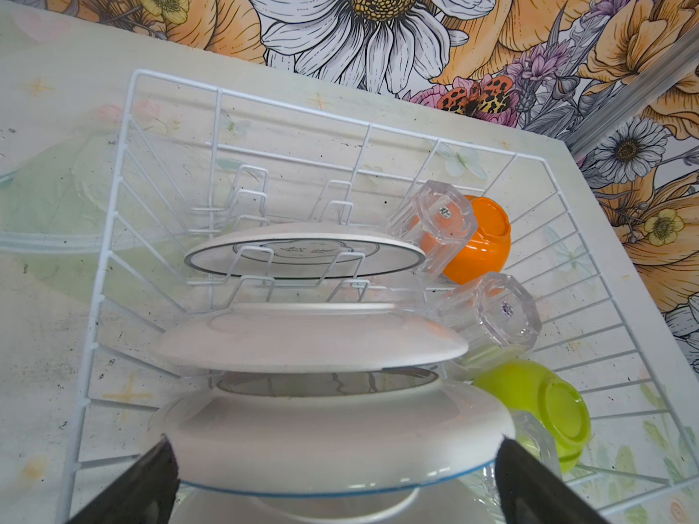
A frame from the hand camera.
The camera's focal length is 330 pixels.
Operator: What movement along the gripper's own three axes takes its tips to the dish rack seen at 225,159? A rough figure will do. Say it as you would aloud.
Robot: thirteen centimetres left, three centimetres up and thirty-four centimetres forward
